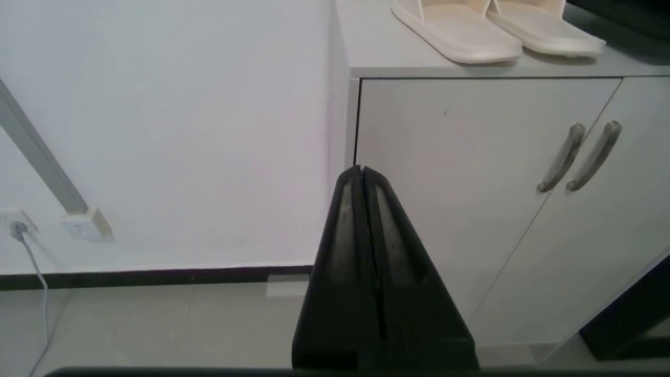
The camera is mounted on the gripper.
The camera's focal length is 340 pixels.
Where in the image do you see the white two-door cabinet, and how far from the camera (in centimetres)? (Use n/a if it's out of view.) <460, 199>, 45 cm
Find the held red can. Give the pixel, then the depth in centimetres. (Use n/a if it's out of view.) n/a
